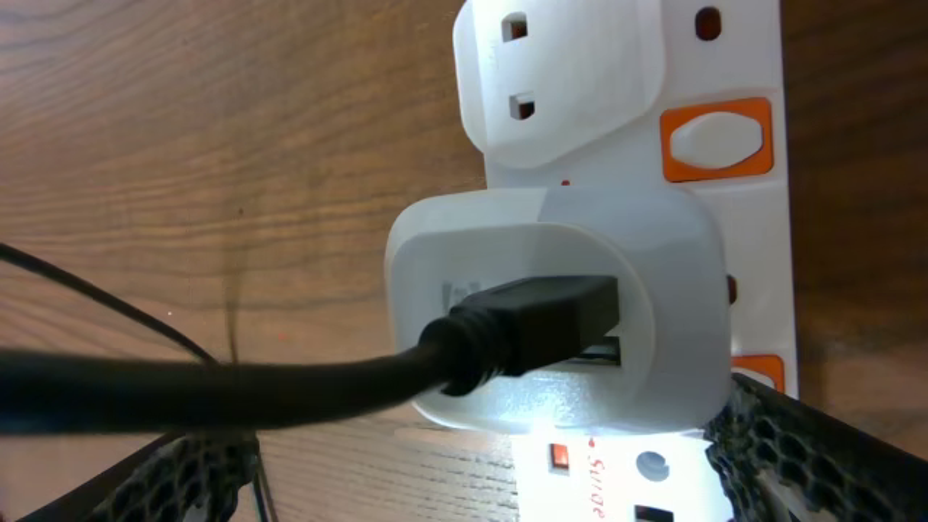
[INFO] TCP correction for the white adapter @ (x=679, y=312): 3.5 cm to the right; 3.3 cm up
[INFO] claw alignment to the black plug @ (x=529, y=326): 0.8 cm to the right; 4.2 cm up
